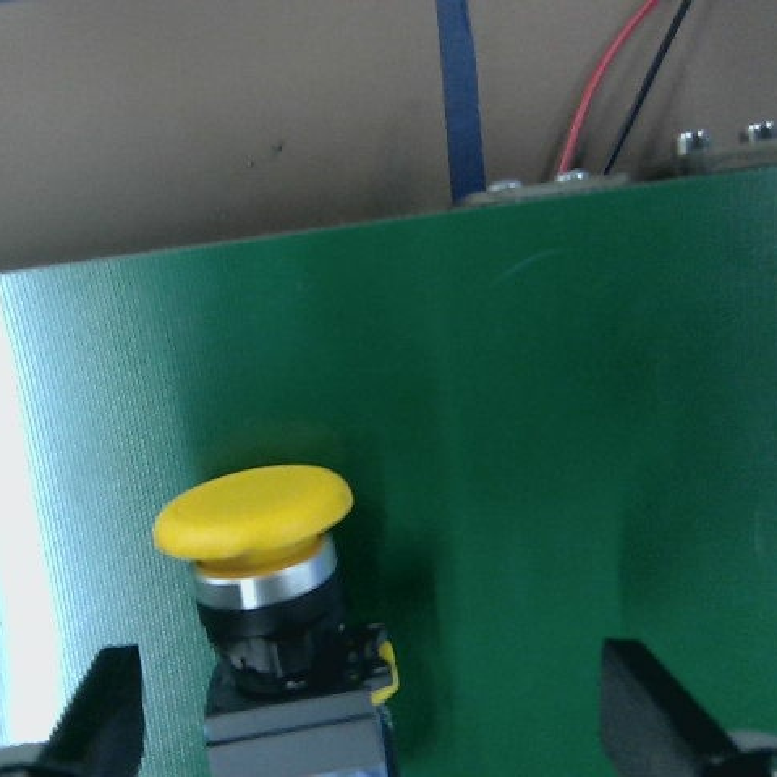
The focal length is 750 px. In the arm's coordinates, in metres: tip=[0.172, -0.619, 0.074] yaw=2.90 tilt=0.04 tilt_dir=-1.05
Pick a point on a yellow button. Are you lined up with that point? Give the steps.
Yellow button: pixel (251, 522)
Going straight down, the gripper lands at: (368, 664)
Gap right in the image: about -0.022 m
Gap up in the image: about 0.036 m
Image right, in the arm's axes = (cos(yaw), sin(yaw)) = (cos(2.90), sin(2.90)) = (-0.971, 0.239)
Image up, in the arm's axes = (-sin(yaw), cos(yaw)) = (-0.239, -0.971)
Move = gap right * image right + gap up * image up = -0.022 * (-0.971, 0.239) + 0.036 * (-0.239, -0.971) = (0.013, -0.040) m
New position = tip + move = (0.172, -0.619) + (0.013, -0.040) = (0.185, -0.659) m
Distance to move = sqrt(0.013^2 + (-0.040)^2) = 0.042 m
Lined up (within 0.02 m)? 0.042 >= 0.02, so no
